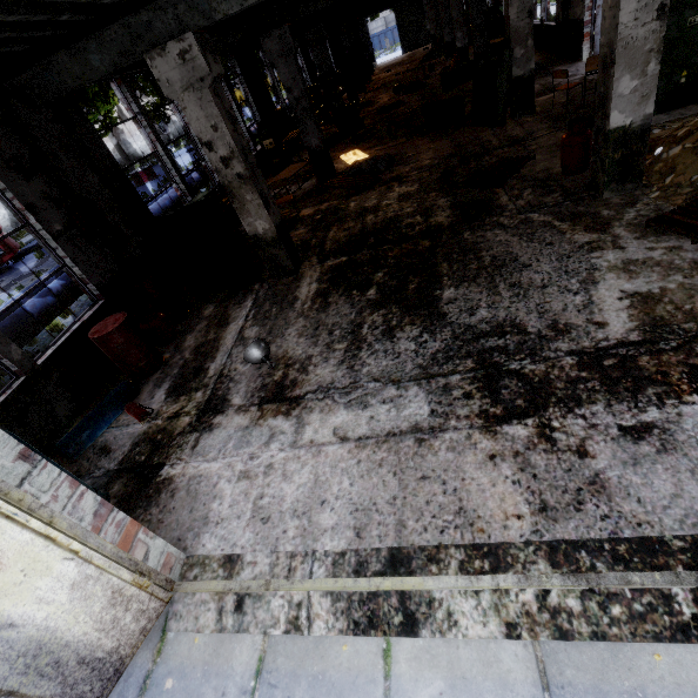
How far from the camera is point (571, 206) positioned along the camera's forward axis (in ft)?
20.0

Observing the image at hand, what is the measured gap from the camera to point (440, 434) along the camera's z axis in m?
3.78

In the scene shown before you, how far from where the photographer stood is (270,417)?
4.76 m

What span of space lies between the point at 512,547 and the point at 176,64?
7135 millimetres

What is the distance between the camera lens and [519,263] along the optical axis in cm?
542

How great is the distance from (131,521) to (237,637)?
51.1 inches

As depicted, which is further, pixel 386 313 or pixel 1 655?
pixel 386 313

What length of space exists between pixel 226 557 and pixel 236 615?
50 centimetres

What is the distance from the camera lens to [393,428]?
4.02 m

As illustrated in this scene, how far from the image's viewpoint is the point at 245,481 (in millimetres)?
4160

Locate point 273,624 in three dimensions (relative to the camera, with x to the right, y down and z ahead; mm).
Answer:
(-608, 2218, 3103)

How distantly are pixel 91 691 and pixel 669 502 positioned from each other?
451cm

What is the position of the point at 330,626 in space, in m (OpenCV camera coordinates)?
(-0.14, 2.14, 2.96)

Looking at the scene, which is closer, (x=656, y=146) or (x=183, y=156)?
(x=656, y=146)

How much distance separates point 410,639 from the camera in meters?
2.75

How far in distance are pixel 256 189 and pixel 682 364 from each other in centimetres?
627

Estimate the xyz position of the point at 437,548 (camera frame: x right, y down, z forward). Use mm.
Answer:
(711, 1584, 3032)

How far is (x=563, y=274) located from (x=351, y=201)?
6.24 metres

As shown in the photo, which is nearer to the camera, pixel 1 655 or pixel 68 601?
pixel 1 655

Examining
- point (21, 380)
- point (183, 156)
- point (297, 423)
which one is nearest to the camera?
point (297, 423)

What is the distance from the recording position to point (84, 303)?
10.9m

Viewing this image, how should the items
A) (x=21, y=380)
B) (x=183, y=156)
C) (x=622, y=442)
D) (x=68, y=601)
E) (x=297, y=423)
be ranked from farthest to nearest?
(x=183, y=156) → (x=21, y=380) → (x=297, y=423) → (x=622, y=442) → (x=68, y=601)

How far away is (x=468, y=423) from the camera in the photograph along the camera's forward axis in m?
3.77
